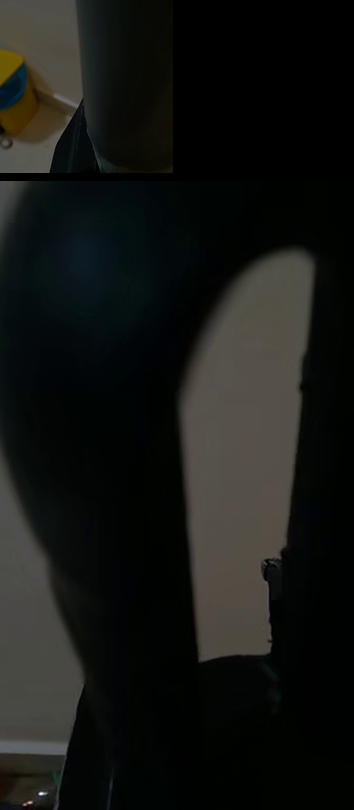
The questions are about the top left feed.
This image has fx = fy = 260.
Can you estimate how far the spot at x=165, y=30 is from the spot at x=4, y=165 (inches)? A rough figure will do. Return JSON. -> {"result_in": 39}
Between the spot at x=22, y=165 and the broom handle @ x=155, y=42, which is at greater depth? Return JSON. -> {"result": "spot at x=22, y=165"}
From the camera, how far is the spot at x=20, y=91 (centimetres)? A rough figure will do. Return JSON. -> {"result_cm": 92}
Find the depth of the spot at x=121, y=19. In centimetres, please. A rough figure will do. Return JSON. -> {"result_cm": 5}
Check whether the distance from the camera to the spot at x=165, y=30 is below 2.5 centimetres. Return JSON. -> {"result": false}
